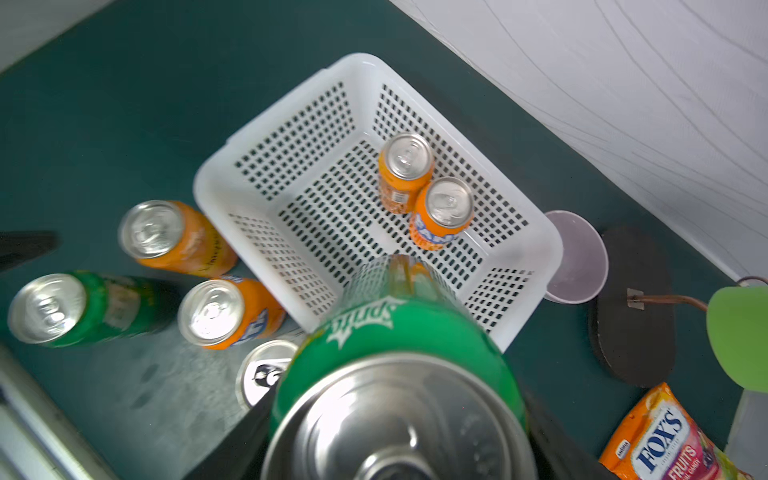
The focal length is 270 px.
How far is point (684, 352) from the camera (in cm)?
40.7
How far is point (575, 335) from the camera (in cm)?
39.7
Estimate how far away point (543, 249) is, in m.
0.312
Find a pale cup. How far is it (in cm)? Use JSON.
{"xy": [576, 257], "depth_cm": 38.8}
